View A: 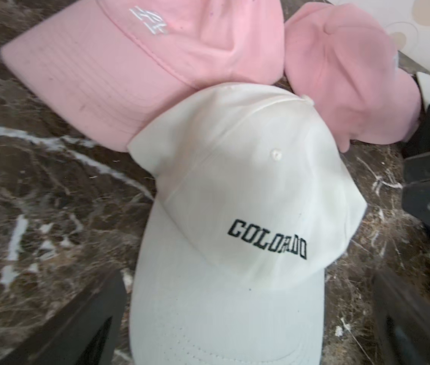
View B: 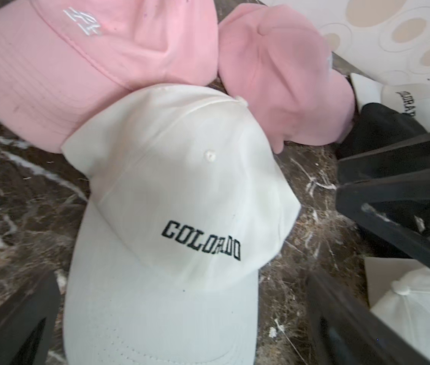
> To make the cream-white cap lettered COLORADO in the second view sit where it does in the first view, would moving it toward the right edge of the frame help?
yes
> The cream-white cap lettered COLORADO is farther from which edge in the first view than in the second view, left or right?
left
